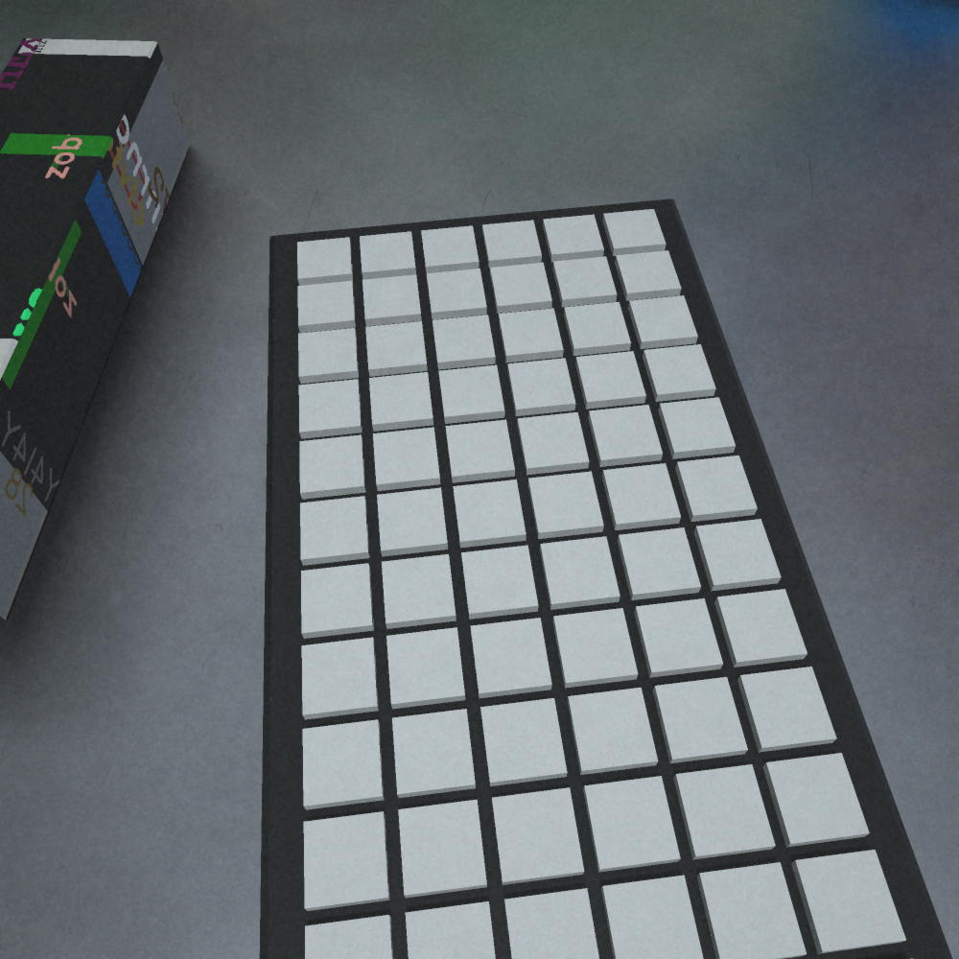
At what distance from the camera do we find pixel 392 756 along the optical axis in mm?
189

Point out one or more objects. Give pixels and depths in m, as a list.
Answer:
- keyboard (547,619): 0.206 m

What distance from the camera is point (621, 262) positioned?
26.7 cm

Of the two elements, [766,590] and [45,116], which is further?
[45,116]

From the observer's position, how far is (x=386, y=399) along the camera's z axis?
0.785 feet

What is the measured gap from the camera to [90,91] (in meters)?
0.28

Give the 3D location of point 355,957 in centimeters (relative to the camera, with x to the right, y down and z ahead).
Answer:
(-2.3, 8.9, 16.6)

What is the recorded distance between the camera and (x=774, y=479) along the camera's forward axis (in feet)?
0.75

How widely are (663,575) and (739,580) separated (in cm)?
1.8

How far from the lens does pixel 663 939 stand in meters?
0.17

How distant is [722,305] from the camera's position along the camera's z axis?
0.28 metres

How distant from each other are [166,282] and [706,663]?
0.20m

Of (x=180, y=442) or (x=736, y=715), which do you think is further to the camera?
(x=180, y=442)

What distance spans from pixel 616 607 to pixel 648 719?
1.06 inches

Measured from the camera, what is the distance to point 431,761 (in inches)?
7.31

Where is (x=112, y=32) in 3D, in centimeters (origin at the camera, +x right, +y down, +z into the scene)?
(-15.2, -18.5, 37.1)

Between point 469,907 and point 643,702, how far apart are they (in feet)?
0.18

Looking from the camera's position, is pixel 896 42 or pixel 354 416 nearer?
pixel 354 416
